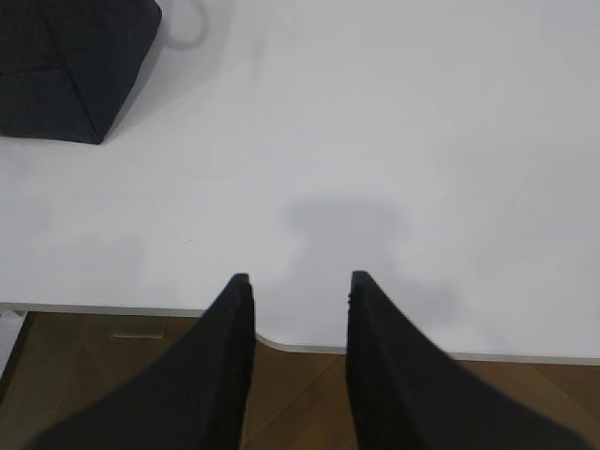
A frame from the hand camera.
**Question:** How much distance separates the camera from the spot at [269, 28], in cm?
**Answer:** It's about 56.6 centimeters away.

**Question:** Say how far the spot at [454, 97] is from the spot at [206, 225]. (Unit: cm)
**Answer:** Close to 28.9 centimeters.

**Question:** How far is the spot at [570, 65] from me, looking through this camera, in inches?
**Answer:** Somewhere near 20.1 inches.

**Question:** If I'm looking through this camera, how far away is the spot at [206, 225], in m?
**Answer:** Maybe 0.409 meters.

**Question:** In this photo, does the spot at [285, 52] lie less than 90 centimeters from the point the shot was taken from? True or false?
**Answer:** true

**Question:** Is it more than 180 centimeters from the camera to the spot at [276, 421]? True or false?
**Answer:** false

